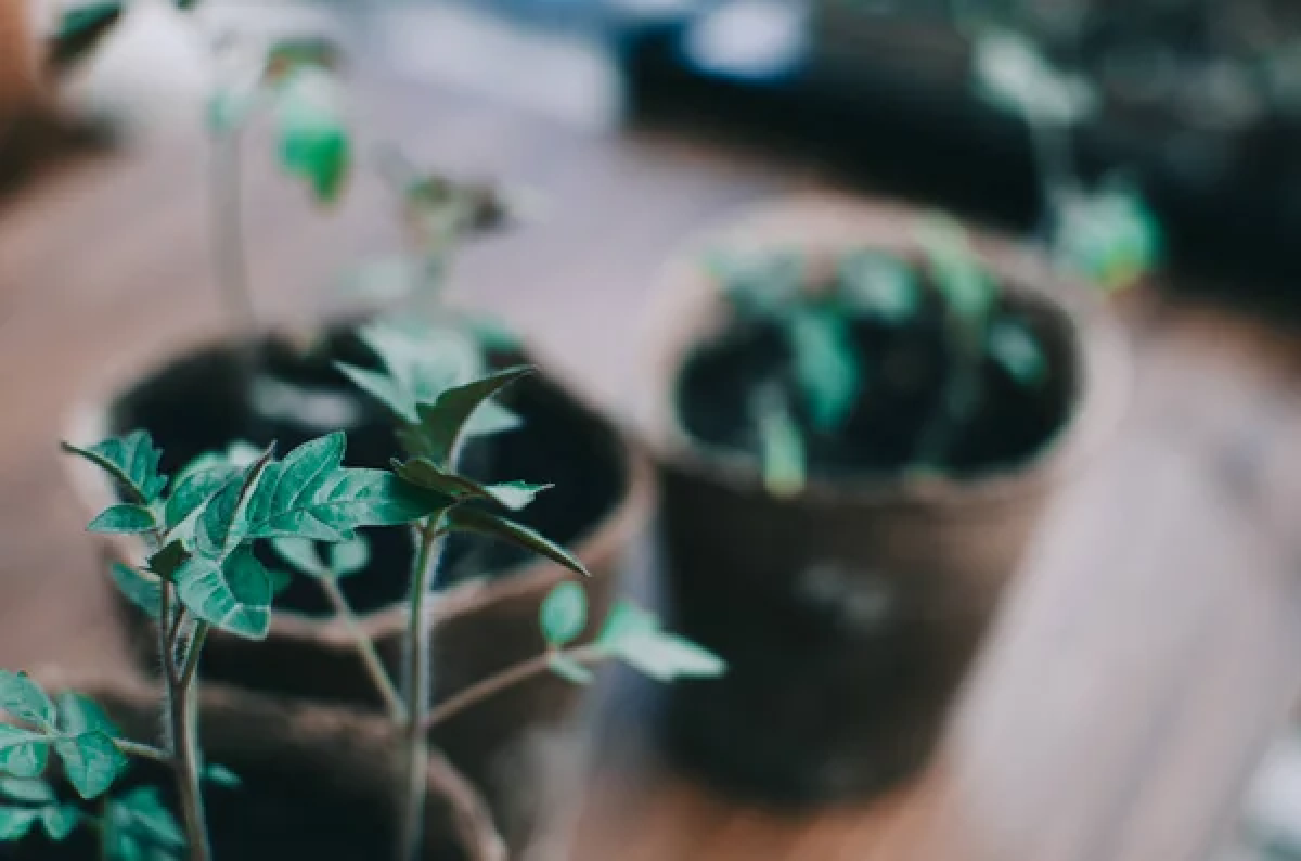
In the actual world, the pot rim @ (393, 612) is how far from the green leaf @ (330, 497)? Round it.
0.08 meters
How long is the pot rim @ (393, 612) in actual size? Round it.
0.08 meters
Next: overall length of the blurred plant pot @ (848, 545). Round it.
0.10 meters
